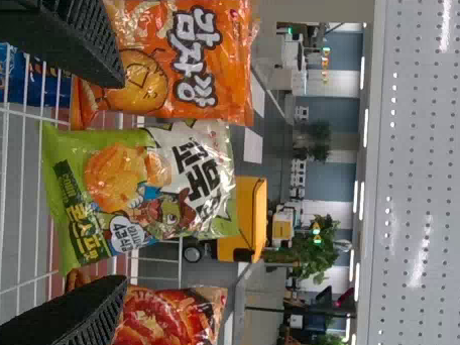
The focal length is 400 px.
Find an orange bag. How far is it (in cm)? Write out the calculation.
Position in the image: (183, 46)
Endpoints: (159, 1), (161, 117)
Apparent size = sqrt((161 - 159)**2 + (117 - 1)**2) = 116 px
Actual size ~ 13.2 cm
Depth = focal length * actual size / apparent size = 400 * 13.2 / 116 = 45.5 cm
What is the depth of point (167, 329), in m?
0.466
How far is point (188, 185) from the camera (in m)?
0.482
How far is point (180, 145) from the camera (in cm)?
48.7
